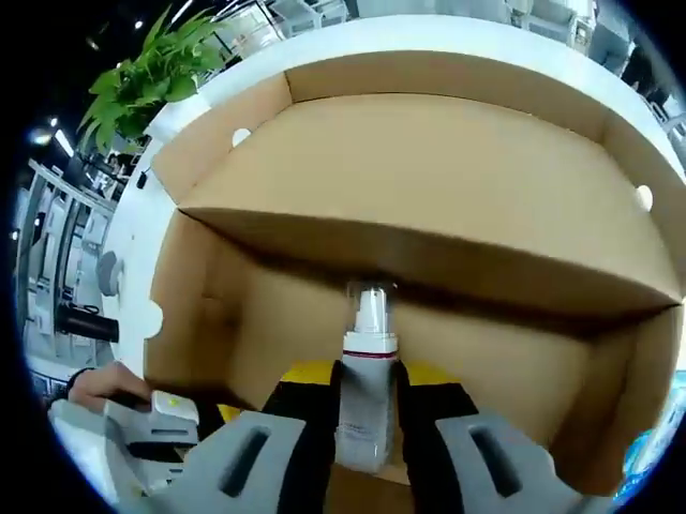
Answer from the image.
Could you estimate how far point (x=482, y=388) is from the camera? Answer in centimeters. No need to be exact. ~12cm
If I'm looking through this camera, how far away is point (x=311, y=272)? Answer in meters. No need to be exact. ~0.18m
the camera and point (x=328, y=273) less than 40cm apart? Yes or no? yes
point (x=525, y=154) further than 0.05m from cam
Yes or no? yes
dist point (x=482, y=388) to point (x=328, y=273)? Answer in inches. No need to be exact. ~6in
